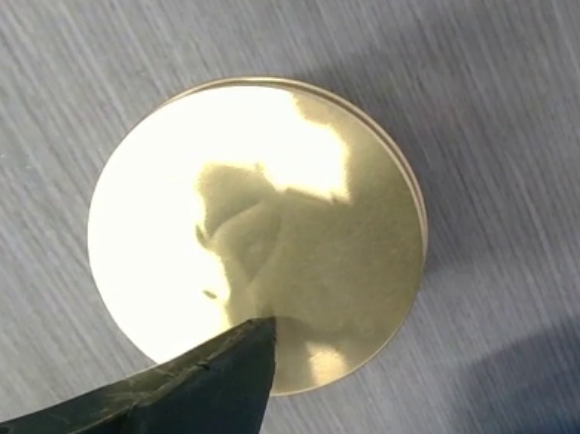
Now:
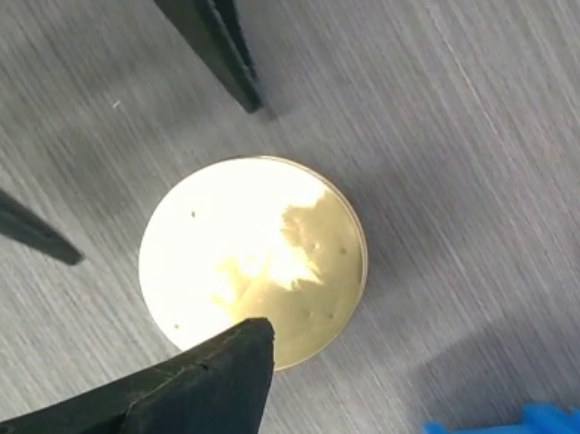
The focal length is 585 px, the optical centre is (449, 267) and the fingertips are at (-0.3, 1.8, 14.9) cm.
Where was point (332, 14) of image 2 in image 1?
out of view
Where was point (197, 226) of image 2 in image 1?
[176, 185]
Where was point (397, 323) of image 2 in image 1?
[452, 306]
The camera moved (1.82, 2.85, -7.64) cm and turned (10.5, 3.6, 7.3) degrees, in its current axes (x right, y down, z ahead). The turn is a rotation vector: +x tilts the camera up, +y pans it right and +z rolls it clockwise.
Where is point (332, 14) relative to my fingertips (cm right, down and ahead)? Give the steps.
In image 1: out of view, so can't triangulate
Depth by eye ≈ 28.5 cm
Right of the camera = (x − centre x) × depth ÷ focal length = (332 − 449) × 28.5 ÷ 585 = -5.7 cm
Down from the camera = (y − centre y) × depth ÷ focal length = (14 − 267) × 28.5 ÷ 585 = -12.3 cm
Offset = (right, down, depth) − fingertips = (-5.7, -12.3, 28.5) − (-0.3, 1.8, 14.9) = (-5.4, -14.1, 13.6) cm
Would the fingertips close on that exact spot? no
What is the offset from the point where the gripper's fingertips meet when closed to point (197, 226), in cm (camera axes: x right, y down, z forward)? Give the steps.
In image 1: (176, 185)
Lens distortion: small
Without the rotation = (176, 185) rotated by (-10.5, -3.6, -7.3) degrees = (129, 330)
Disparity in y = 330 − 226 = 104 px
Pixels from centre = 330 − 267 = 63 px
Depth = (focal length × move down − pixels from centre × move ahead) ÷ disparity = (585 × 2.85 − 63 × (-7.64)) ÷ 104 = (1667.25 − (-481.32)) ÷ 104 = 2148.57 ÷ 104 = 20.7 cm
Right of the camera = (x − centre x) × depth ÷ focal length = (197 − 449) × 20.7 ÷ 585 = -8.9 cm
Down from the camera = (y − centre y) × depth ÷ focal length = (226 − 267) × 20.7 ÷ 585 = -1.5 cm
Offset = (right, down, depth) − fingertips = (-8.9, -1.5, 20.7) − (-0.3, 1.8, 14.9) = (-8.6, -3.3, 5.8) cm
Would the fingertips close on that exact spot? no
